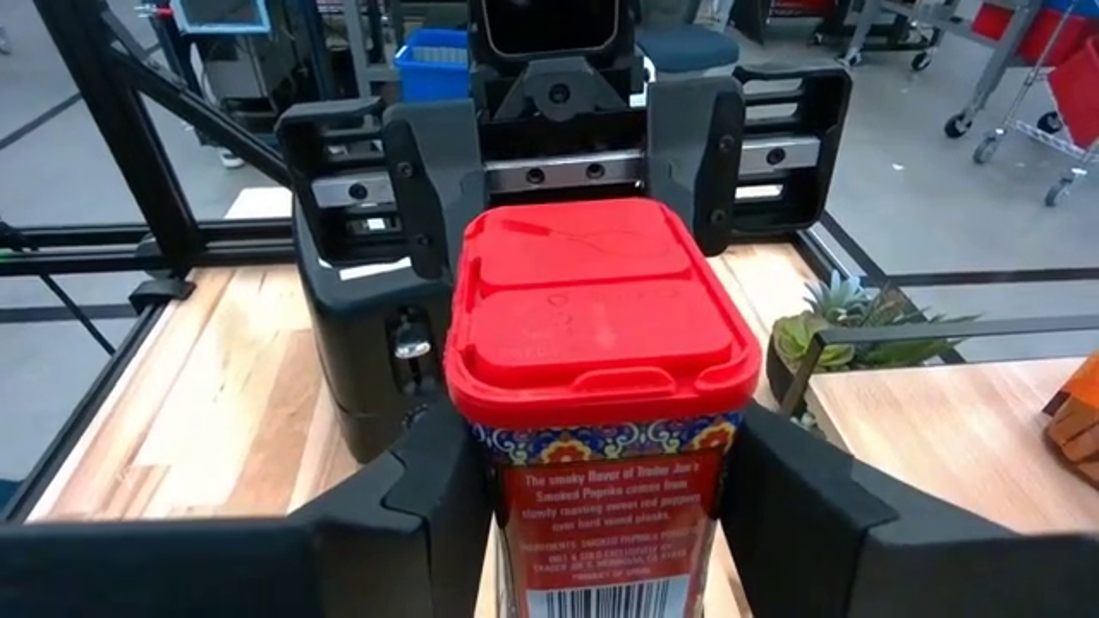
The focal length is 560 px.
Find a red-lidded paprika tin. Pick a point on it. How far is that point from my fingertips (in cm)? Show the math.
Where the fingertips would meet: pixel (606, 407), depth ≈ 10.9 cm
Red-lidded paprika tin: pixel (605, 357), depth ≈ 7.6 cm
Forward = object depth - fingertip depth = 7.6 - 10.9 = -3.3 cm
Right of the fingertips ≈ -0.3 cm
Down from the fingertips ≈ -1.2 cm
Straight-line distance = √(forward² + right² + down²) = √((-3.3)² + (-0.3)² + (-1.2)²) = 3.5 cm
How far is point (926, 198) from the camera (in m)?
2.364
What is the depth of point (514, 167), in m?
0.175
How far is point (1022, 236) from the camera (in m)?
2.150
